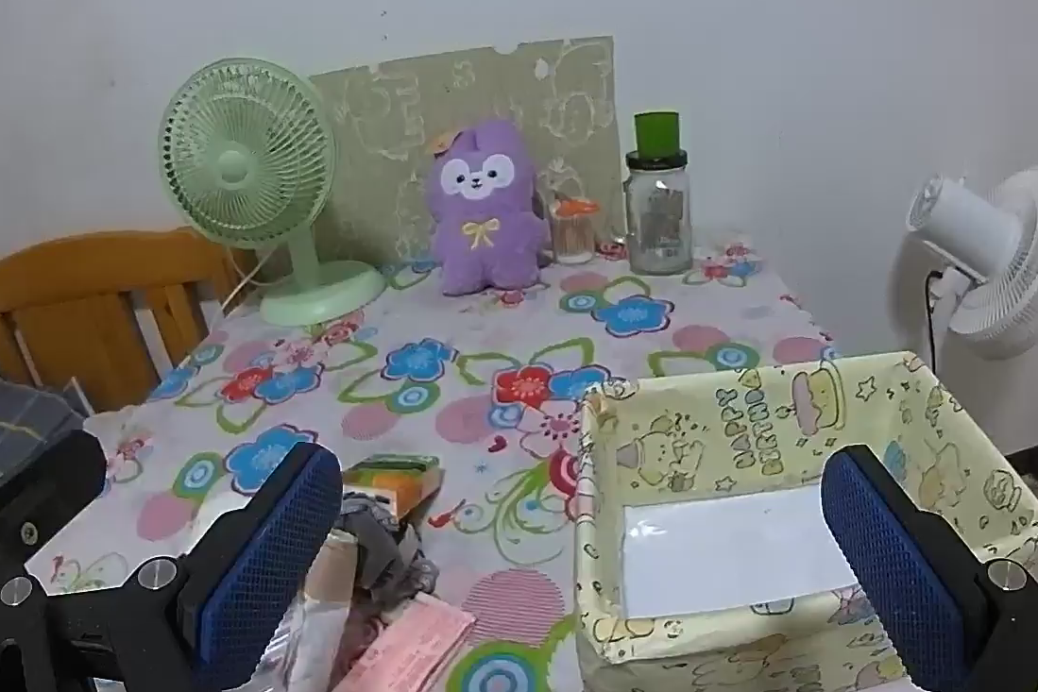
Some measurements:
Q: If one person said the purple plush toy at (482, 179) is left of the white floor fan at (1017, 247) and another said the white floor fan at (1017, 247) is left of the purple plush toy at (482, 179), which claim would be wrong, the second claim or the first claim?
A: the second claim
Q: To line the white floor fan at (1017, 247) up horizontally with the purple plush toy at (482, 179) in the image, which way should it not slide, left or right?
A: right
